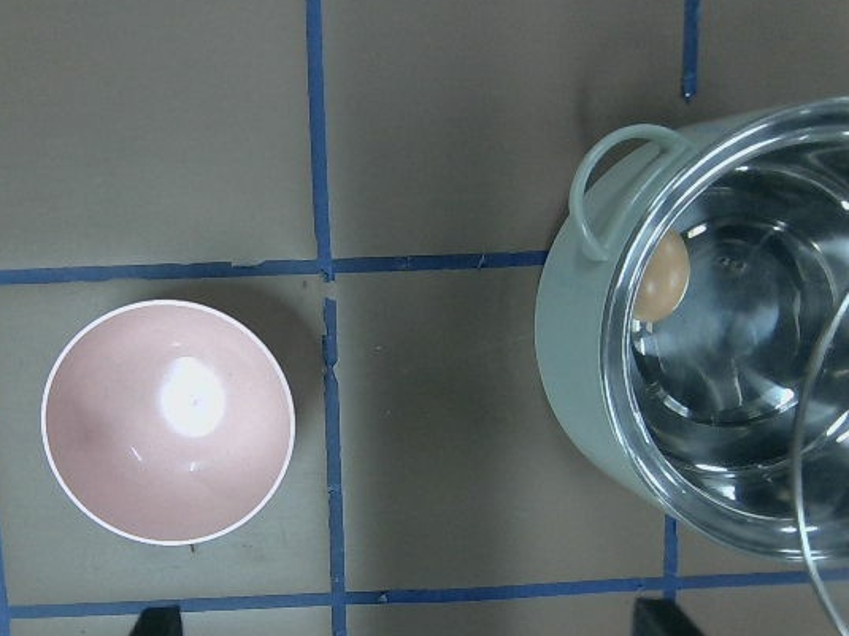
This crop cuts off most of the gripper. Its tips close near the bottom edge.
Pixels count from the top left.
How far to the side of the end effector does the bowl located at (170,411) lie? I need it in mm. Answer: 129 mm to the left to line up with the bowl located at (170,411).
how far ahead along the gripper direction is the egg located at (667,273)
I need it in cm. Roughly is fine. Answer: Looks like 27 cm.
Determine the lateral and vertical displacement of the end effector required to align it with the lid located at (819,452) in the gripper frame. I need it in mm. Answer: The sideways and vertical offset from the gripper's axis to the lid located at (819,452) is 284 mm to the right and 33 mm down.
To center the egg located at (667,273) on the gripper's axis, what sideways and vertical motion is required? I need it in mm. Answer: The in-plane displacement from the gripper axis to the egg located at (667,273) amounts to 171 mm to the right and 79 mm up.
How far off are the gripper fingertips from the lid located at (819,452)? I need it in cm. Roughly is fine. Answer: roughly 41 cm
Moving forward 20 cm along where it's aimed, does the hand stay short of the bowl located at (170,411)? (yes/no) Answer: Yes
